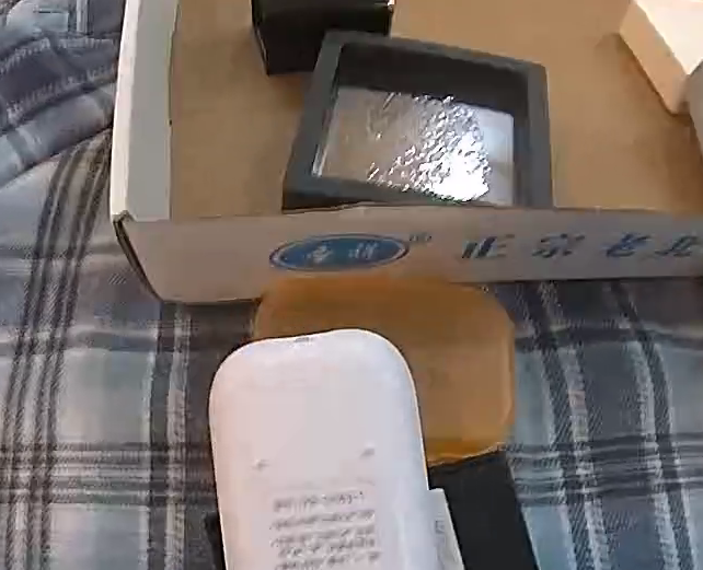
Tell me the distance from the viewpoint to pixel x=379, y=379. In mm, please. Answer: Roughly 118 millimetres.
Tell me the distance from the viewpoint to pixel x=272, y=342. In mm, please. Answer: Roughly 122 millimetres.
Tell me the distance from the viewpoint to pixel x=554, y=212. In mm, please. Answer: Roughly 144 millimetres.
